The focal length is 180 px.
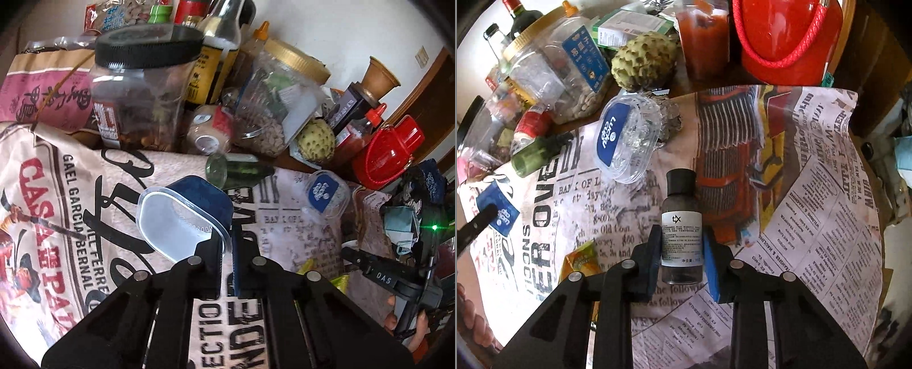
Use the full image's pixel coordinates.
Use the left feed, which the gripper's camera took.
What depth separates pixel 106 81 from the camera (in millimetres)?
83

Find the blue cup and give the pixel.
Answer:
(187, 216)

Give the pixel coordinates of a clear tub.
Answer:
(325,195)

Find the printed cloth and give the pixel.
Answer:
(56, 227)

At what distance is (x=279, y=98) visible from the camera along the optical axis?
0.555 ft

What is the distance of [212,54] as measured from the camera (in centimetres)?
17.4

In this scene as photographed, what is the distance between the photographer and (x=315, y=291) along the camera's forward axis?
0.05 metres

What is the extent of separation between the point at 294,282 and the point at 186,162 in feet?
0.50

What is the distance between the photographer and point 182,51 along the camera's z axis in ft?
0.28

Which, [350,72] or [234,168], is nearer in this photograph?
[234,168]

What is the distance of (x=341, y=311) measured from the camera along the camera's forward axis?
0.04 meters

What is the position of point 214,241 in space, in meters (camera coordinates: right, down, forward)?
(-0.007, 0.032, 0.092)

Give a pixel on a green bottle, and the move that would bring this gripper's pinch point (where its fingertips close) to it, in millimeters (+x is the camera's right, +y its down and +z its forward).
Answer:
(236, 172), offset (9, -46, 50)

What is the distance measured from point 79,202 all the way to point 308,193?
28.2 centimetres

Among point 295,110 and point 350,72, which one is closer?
point 295,110

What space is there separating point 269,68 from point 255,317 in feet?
0.85

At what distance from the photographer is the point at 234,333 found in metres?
0.12

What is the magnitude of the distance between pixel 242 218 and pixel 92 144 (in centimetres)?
18.1

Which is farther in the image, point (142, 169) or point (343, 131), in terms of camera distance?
point (343, 131)

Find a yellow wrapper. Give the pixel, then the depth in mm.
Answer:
(340, 283), 155 mm

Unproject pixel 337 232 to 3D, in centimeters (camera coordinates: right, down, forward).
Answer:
(17.3, 7.9, 22.8)

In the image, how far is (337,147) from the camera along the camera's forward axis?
0.934 feet
